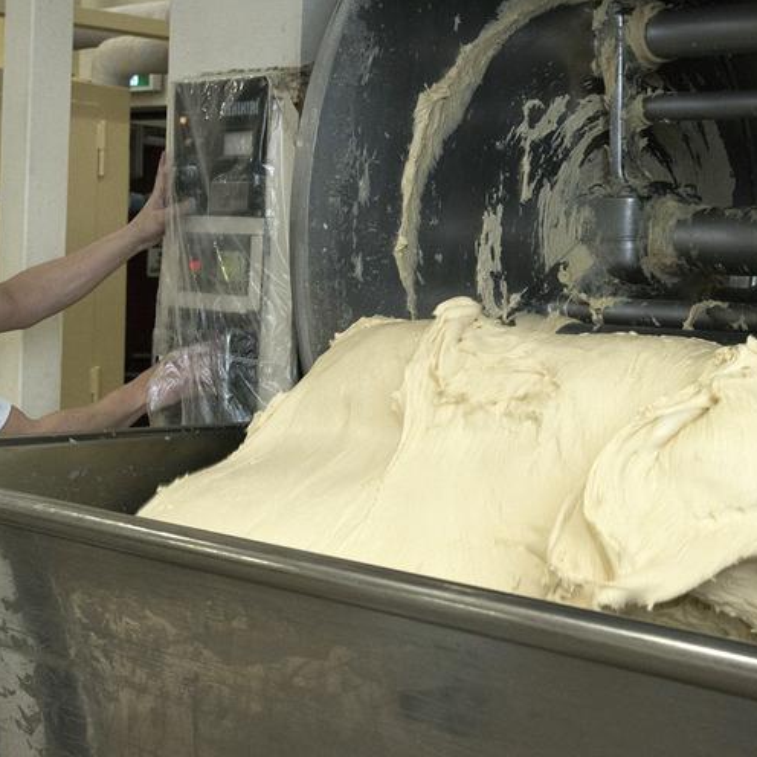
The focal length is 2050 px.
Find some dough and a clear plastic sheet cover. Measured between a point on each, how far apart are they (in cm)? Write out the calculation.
Dough: pixel (635, 489), depth ≈ 264.8 cm
Clear plastic sheet cover: pixel (226, 251), depth ≈ 356.4 cm
Gap across the image ≈ 70.3 cm
Depth gap = 356.4 - 264.8 = 91.6 cm
Distance = sqrt(gap across the image^2 + depth gap^2) = sqrt(70.3^2 + 91.6^2) = 115.5 cm
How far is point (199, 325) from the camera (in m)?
3.607
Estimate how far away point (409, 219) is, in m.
3.476
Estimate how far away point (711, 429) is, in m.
2.660
